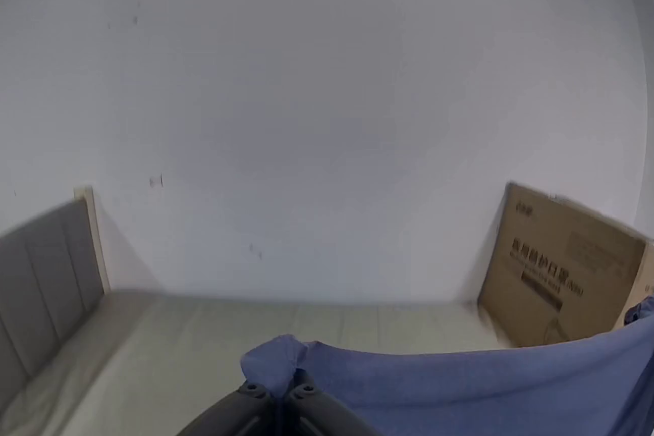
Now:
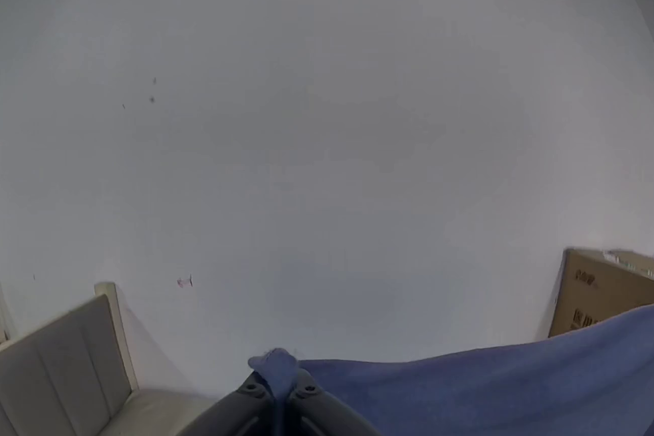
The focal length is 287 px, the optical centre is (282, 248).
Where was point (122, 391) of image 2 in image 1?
[96, 293]
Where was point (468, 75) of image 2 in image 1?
[422, 18]
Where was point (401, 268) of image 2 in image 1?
[347, 174]
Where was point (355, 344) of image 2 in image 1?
[305, 241]
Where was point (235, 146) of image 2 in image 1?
[206, 64]
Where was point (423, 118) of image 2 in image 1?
[374, 49]
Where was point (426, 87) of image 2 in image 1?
[380, 24]
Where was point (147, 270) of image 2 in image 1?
[123, 174]
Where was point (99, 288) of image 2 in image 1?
[78, 191]
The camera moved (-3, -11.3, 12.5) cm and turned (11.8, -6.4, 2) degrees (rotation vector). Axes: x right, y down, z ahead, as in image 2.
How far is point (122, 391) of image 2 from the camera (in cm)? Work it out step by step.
In image 1: (96, 293)
Lens distortion: too large to triangulate
Depth by eye ≈ 78.0 cm
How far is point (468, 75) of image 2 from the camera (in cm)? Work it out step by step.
In image 1: (422, 18)
Lens distortion: too large to triangulate
Depth by eye ≈ 60.1 cm
